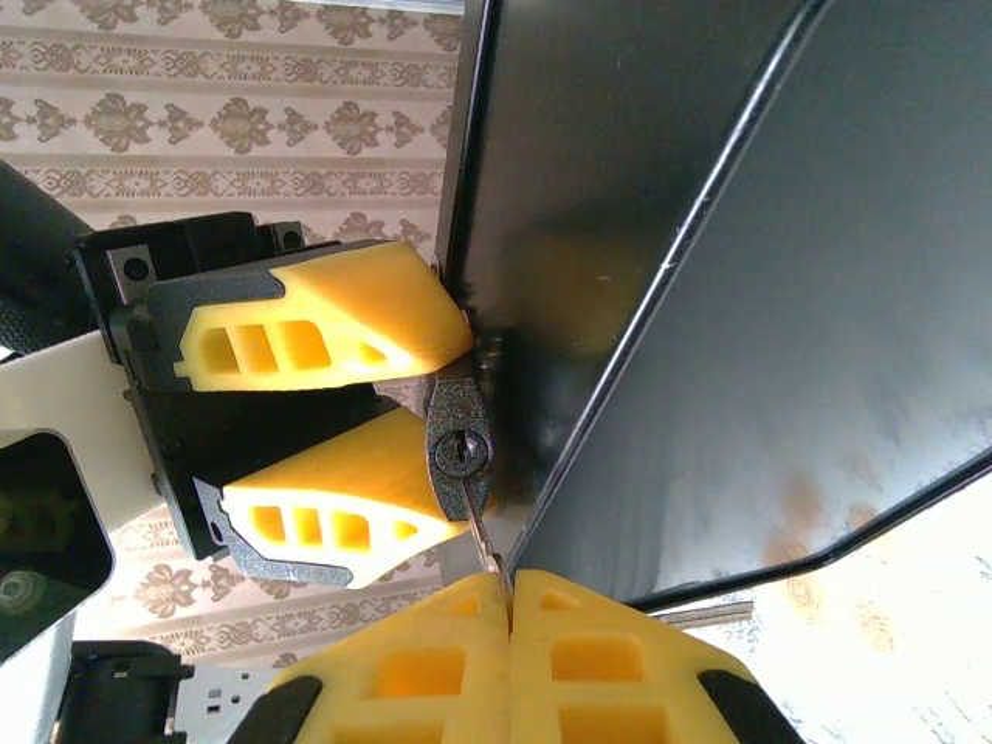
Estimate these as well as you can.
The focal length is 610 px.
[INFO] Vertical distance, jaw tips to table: 18.9cm.
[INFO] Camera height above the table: 21.5cm.
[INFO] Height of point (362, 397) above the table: 19.7cm.
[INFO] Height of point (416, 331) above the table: 19.2cm.
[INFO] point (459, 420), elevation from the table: 18.7cm.
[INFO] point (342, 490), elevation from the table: 20.9cm.
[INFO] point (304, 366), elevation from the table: 21.3cm.
